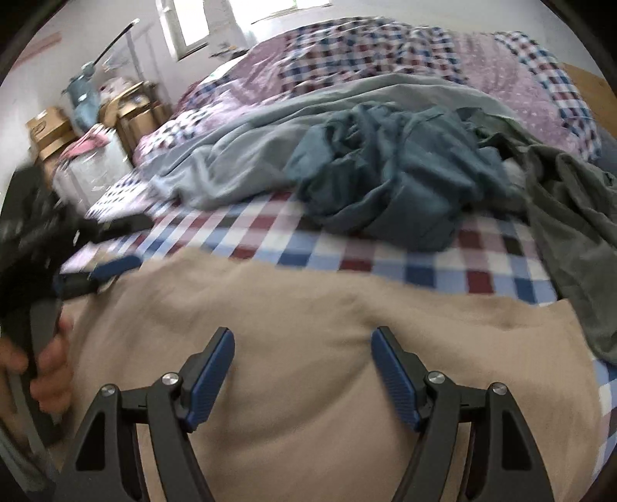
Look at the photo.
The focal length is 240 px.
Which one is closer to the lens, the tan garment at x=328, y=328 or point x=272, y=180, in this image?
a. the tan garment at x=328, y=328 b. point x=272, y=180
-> a
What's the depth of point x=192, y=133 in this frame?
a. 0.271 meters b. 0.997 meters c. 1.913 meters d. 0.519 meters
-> d
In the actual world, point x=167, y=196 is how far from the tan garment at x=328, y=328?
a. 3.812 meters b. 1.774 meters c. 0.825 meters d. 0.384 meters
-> d
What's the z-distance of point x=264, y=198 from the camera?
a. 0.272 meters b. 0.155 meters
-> a
